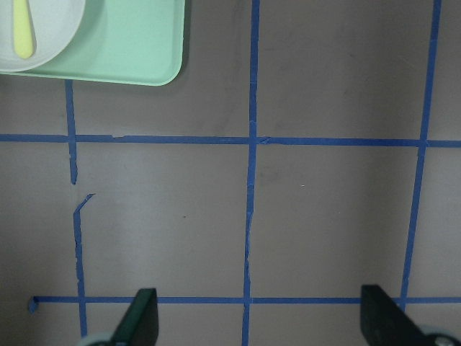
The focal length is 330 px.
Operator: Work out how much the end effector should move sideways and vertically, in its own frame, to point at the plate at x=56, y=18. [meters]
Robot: Left by 0.234 meters and up by 0.225 meters.
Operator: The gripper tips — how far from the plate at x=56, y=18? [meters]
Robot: 0.428 meters.
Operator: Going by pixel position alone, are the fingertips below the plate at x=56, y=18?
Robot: Yes.
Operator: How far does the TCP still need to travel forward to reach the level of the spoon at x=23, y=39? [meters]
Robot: 0.276 meters.
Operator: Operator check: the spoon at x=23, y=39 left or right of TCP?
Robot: Left.
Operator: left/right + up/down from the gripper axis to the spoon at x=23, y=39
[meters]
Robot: Left by 0.276 meters and up by 0.199 meters.
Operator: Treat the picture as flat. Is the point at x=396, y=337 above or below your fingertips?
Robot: Below.
